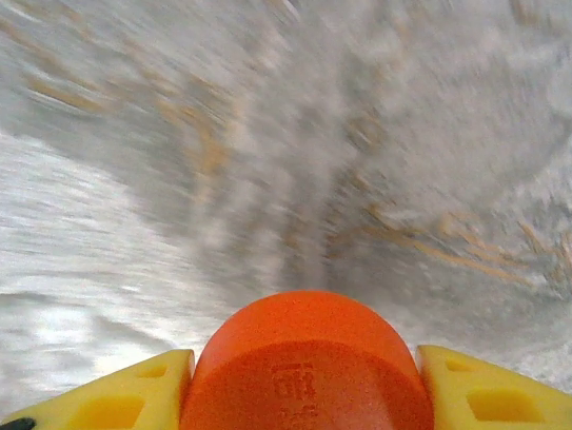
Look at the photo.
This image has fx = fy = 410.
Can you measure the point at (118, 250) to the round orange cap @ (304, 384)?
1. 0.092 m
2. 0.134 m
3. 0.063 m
1

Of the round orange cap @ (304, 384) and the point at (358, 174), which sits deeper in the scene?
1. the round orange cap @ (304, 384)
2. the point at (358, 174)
2

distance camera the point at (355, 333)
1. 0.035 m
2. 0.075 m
2

